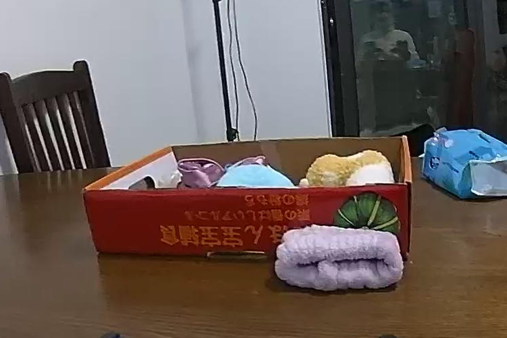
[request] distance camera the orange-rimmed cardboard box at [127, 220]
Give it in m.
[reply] About 0.497 metres.
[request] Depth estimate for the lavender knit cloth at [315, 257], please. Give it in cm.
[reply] About 39.4 centimetres.
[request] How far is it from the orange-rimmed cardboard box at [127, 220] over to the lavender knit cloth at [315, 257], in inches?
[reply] About 8.1 inches.
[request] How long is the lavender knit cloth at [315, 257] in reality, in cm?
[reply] About 10.1 centimetres.
